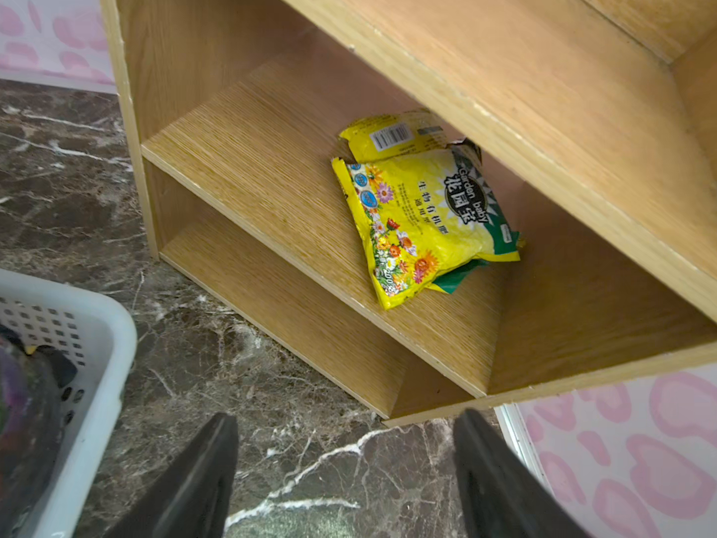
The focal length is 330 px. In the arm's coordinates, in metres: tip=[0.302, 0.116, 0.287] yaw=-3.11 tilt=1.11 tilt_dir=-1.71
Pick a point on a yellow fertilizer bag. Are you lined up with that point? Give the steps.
Yellow fertilizer bag: pixel (422, 205)
Going straight down, the gripper lands at: (245, 473)
Error right in the image: about 0.088 m
Error up in the image: about 0.158 m
Image right, in the arm's axes = (cos(yaw), sin(yaw)) = (cos(-3.11), sin(-3.11)) = (-1.000, -0.032)
Image up, in the arm's axes = (-sin(yaw), cos(yaw)) = (0.032, -1.000)
Move = error right * image right + error up * image up = 0.088 * (-1.000, -0.032) + 0.158 * (0.032, -1.000) = (-0.083, -0.161) m
Target = tip + move = (0.302, 0.116) + (-0.083, -0.161) = (0.219, -0.045) m
Length of the move = sqrt((-0.083)^2 + (-0.161)^2) = 0.181 m
Lined up (within 0.02 m)? 0.181 >= 0.02, so no
